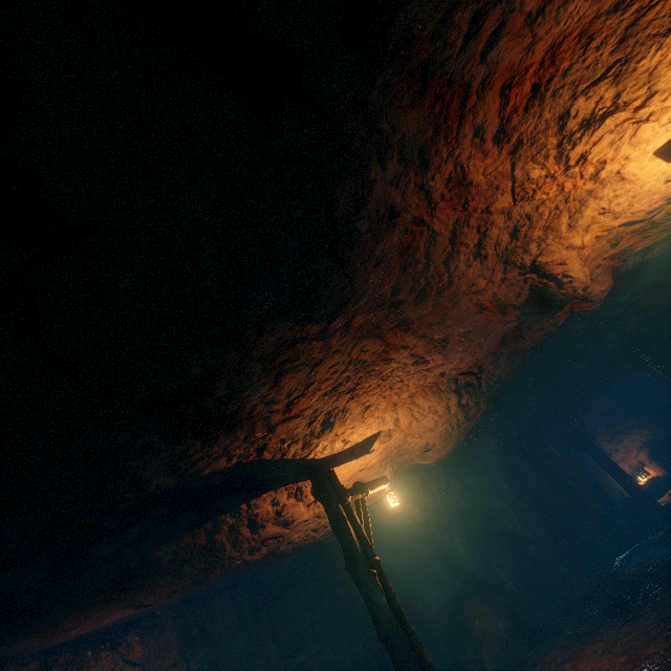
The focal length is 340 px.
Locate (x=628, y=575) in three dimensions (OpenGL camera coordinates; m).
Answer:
(7.38, -6.04, -8.45)

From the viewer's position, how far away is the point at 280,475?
6.33 meters

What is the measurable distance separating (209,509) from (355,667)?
7517mm

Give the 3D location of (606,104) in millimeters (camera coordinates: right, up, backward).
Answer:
(3160, 2696, -3912)

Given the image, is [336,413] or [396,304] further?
[336,413]

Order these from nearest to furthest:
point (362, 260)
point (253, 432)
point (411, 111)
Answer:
point (411, 111)
point (362, 260)
point (253, 432)

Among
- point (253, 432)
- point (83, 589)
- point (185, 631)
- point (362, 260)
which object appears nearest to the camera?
point (362, 260)

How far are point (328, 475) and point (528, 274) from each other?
524cm

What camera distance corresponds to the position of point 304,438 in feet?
18.8

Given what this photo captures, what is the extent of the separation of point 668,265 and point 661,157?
6.76m

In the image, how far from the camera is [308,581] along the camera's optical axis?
34.4 feet

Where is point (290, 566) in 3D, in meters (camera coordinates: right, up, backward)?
(-1.54, -7.98, -11.59)

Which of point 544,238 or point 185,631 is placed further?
point 185,631

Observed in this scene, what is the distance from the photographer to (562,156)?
14.3 ft

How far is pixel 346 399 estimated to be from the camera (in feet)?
20.0

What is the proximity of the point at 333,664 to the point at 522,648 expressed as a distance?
5.14 metres

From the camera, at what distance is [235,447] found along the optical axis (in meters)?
4.79

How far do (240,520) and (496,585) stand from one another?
835 centimetres

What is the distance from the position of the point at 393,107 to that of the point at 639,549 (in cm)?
1303

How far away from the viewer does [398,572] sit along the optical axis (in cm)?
1120

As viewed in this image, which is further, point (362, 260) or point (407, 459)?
point (407, 459)

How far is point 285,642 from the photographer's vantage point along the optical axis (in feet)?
36.1

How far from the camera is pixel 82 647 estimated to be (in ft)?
27.1
